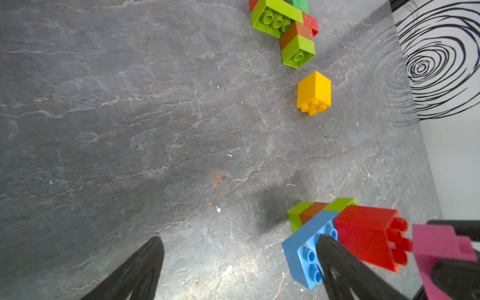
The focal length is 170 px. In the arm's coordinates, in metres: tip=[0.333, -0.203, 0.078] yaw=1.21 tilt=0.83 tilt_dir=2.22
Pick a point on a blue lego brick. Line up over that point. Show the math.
Blue lego brick: at (299, 246)
Where the gripper would land: (199, 224)
Offset right in the picture ≈ 0.065 m
Offset up in the picture ≈ -0.013 m
Picture right, in the arm's axes = (cos(yaw), sin(yaw)) = (cos(1.21), sin(1.21)) = (0.353, 0.936)
Picture up, in the arm's axes = (-sin(yaw), cos(yaw)) = (-0.936, 0.353)
Move = offset right × picture right + offset up × picture up = 0.065 × (0.353, 0.936) + (-0.013) × (-0.936, 0.353) = (0.035, 0.056) m
New position = tip + move = (0.333, -0.203) + (0.035, 0.056) = (0.368, -0.147) m
Length of the move = √(0.035² + 0.056²) = 0.066 m
Already lined up (within 0.02 m)? 0.066 ≥ 0.02, so no
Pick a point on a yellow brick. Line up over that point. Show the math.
Yellow brick: at (314, 97)
Where the gripper would land: (199, 224)
Offset right in the picture ≈ 0.133 m
Offset up in the picture ≈ 0.138 m
Picture right, in the arm's axes = (cos(yaw), sin(yaw)) = (cos(1.21), sin(1.21)) = (0.353, 0.936)
Picture up, in the arm's axes = (-sin(yaw), cos(yaw)) = (-0.936, 0.353)
Move = offset right × picture right + offset up × picture up = 0.133 × (0.353, 0.936) + 0.138 × (-0.936, 0.353) = (-0.082, 0.173) m
New position = tip + move = (0.333, -0.203) + (-0.082, 0.173) = (0.251, -0.030) m
Length of the move = √((-0.082)² + 0.173²) = 0.191 m
Already lined up (within 0.02 m)? 0.191 ≥ 0.02, so no
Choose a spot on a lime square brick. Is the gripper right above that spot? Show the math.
Lime square brick: at (274, 15)
Where the gripper would land: (199, 224)
Offset right in the picture ≈ 0.078 m
Offset up in the picture ≈ 0.236 m
Picture right, in the arm's axes = (cos(yaw), sin(yaw)) = (cos(1.21), sin(1.21)) = (0.353, 0.936)
Picture up, in the arm's axes = (-sin(yaw), cos(yaw)) = (-0.936, 0.353)
Move = offset right × picture right + offset up × picture up = 0.078 × (0.353, 0.936) + 0.236 × (-0.936, 0.353) = (-0.193, 0.156) m
New position = tip + move = (0.333, -0.203) + (-0.193, 0.156) = (0.140, -0.047) m
Length of the move = √((-0.193)² + 0.156²) = 0.248 m
Lined up (within 0.02 m)? 0.248 ≥ 0.02, so no
